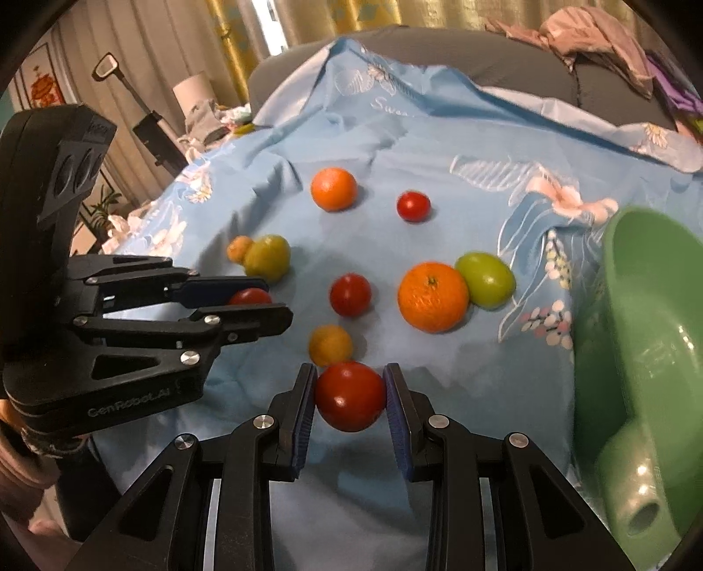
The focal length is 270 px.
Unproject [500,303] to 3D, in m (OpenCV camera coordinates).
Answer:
(0.090, 0.001, 0.145)

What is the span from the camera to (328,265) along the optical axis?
0.214 metres

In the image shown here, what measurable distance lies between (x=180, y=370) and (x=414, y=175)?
10.08 inches

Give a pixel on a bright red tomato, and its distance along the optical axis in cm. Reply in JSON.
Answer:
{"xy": [350, 396], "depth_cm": 10.2}

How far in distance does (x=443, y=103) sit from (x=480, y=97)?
0.243 ft

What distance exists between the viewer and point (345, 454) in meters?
0.123

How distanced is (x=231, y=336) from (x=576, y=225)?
0.236 m

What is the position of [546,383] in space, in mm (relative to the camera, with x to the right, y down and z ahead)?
(92, 39, 99)

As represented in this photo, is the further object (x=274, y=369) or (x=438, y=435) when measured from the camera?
(x=274, y=369)

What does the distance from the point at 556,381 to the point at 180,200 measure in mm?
489

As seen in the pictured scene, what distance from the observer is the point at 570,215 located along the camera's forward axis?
0.146 metres

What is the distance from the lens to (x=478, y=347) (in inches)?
5.73

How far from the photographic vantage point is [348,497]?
0.102 meters

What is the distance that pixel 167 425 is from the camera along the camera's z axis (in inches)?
4.95

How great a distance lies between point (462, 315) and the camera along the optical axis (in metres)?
0.143

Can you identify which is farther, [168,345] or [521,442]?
[168,345]

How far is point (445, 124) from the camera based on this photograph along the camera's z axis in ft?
1.177
